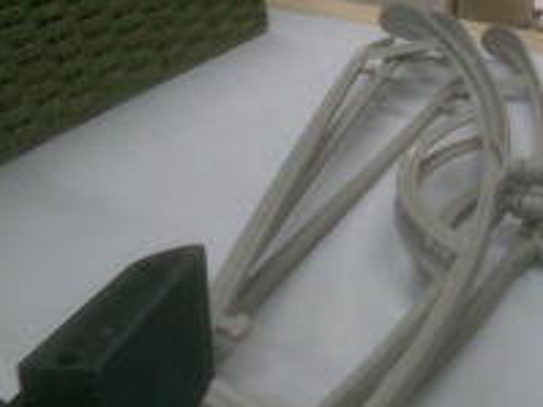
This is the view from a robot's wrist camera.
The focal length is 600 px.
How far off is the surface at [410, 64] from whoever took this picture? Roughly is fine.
That's 0.43 m.
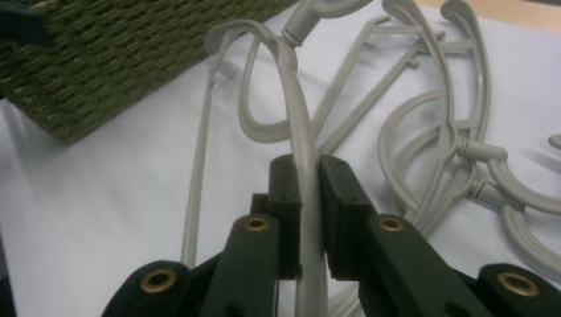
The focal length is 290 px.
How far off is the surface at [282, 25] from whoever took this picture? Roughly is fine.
That's 0.39 m.
